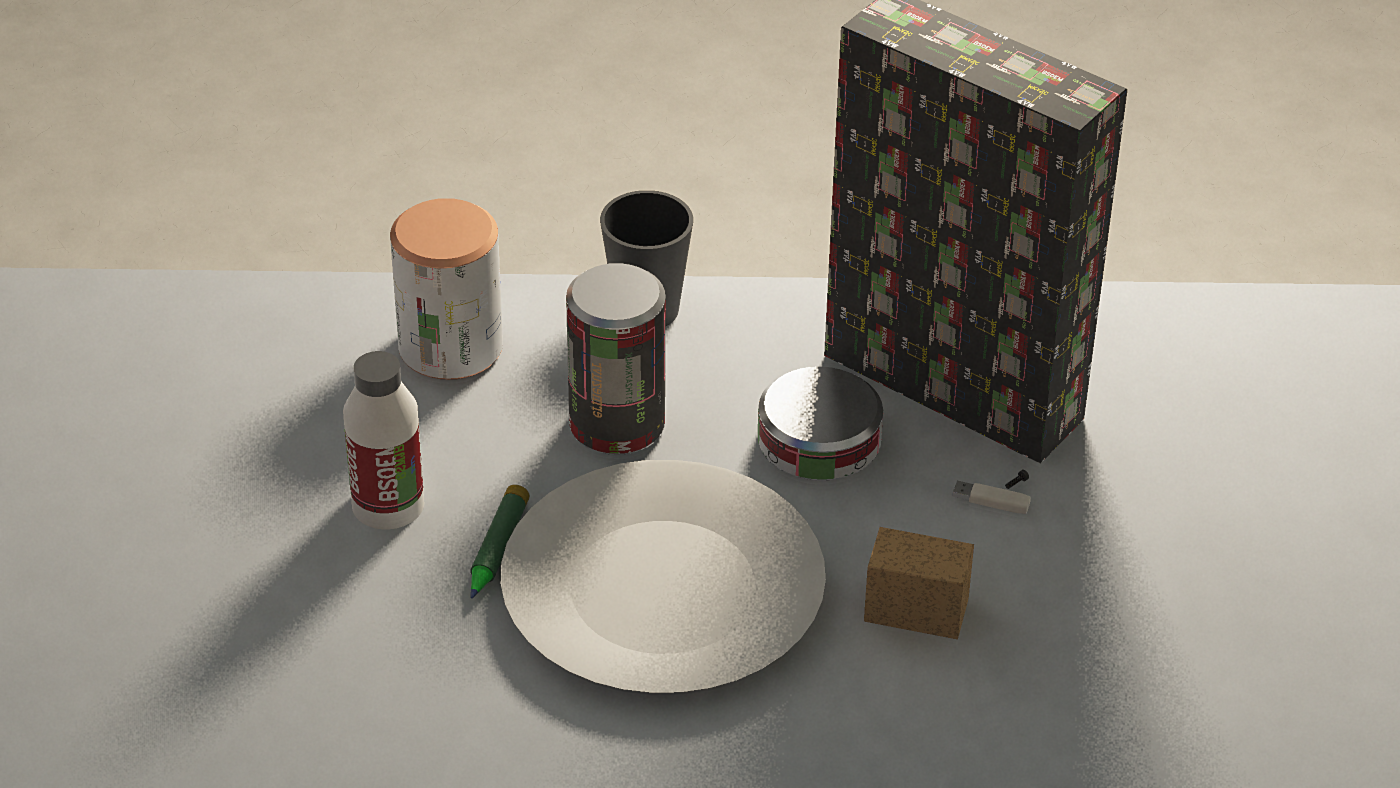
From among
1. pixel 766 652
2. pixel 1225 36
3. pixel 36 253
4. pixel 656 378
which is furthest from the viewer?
pixel 1225 36

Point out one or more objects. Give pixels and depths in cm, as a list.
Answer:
- can [820,423]: 202.4 cm
- plate [663,576]: 195.9 cm

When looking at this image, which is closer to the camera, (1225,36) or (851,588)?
(851,588)

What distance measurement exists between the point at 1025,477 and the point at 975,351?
9.2 centimetres

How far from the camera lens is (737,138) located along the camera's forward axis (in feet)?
10.98

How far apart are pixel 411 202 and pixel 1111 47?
0.85 m

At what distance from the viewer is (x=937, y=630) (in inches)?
75.73

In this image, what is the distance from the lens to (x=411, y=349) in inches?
82.40

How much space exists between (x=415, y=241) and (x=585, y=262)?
45.01 inches

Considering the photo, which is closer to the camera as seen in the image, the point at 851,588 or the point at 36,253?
the point at 851,588

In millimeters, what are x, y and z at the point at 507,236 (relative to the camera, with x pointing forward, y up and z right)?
(3215, 169, -206)

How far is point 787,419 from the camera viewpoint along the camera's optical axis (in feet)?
6.65

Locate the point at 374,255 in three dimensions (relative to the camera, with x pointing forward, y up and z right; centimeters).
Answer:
(318.9, 14.7, -34.6)

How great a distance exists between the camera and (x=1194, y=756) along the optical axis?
1.85 meters

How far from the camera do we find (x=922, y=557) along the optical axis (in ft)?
6.26

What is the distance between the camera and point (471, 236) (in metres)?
2.05

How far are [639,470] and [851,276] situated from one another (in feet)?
0.66

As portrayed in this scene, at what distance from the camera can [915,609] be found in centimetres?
191.6
